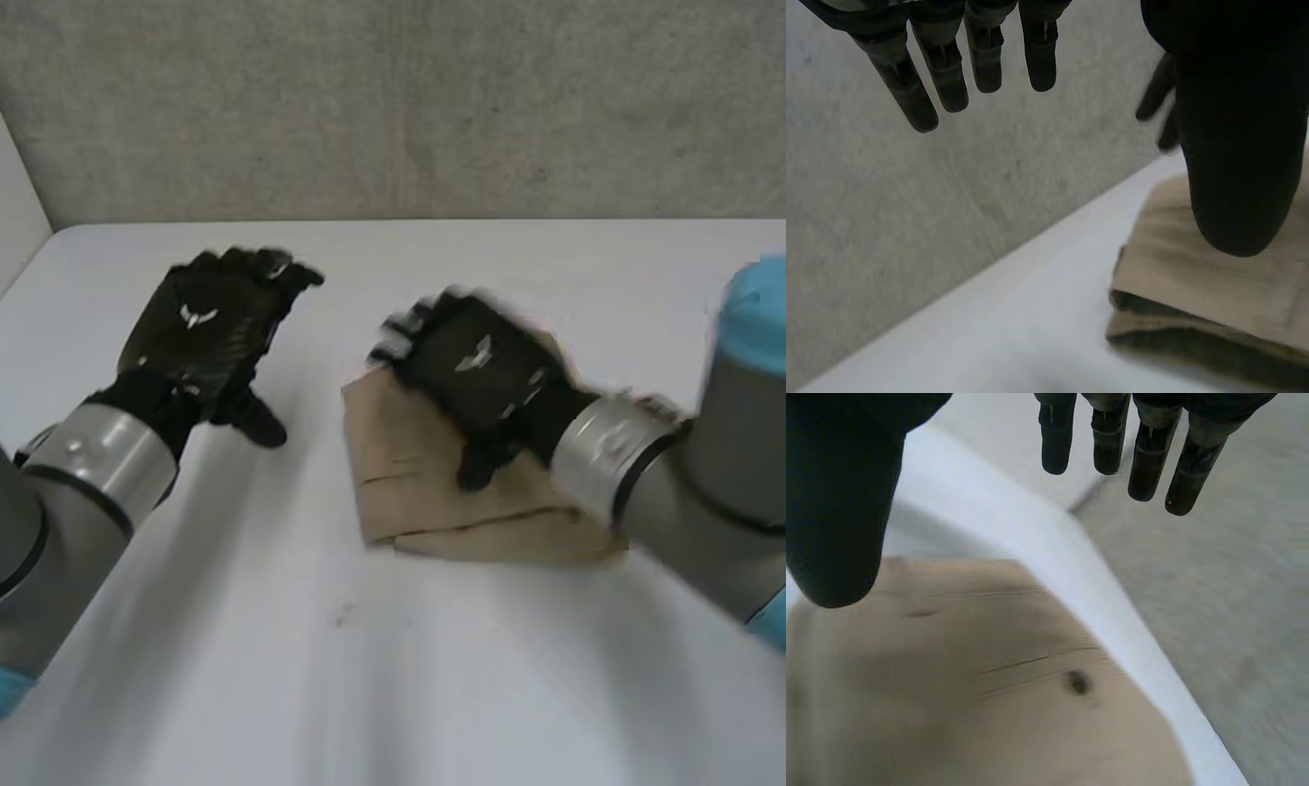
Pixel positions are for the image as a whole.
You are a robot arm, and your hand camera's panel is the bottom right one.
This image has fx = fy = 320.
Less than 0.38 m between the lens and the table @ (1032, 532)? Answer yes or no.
No
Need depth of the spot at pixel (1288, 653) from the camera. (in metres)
About 0.516 m
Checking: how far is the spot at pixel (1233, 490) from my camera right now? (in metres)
About 0.643 m
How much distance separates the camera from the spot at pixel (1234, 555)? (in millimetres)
About 612 mm
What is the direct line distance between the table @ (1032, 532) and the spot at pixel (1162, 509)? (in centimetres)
About 33.1 cm
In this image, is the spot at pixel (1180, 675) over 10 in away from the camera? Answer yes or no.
Yes
